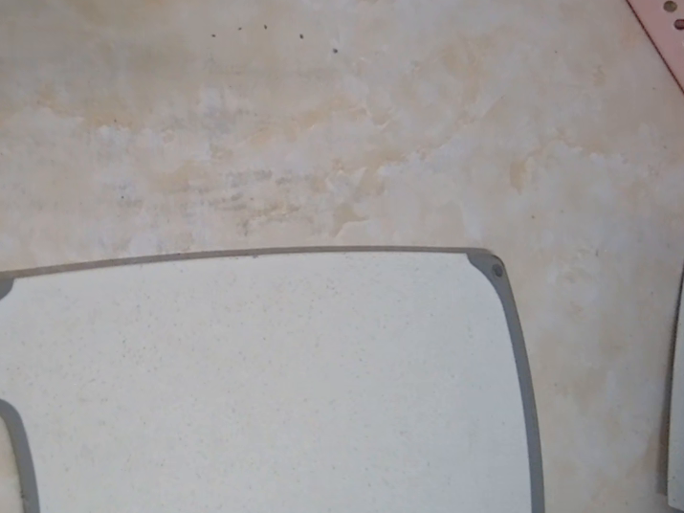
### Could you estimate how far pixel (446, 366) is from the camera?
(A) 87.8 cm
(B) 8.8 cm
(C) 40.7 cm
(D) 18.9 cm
(C)

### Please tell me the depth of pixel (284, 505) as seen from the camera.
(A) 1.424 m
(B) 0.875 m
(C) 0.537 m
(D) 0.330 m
(D)

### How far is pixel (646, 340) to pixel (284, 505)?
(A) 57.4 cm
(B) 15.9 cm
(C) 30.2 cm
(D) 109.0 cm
(C)

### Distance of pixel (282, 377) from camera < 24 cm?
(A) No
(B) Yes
(A)

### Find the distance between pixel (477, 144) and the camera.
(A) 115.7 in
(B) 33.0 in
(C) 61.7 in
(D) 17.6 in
(D)

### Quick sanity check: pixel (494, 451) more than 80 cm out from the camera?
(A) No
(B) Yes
(A)

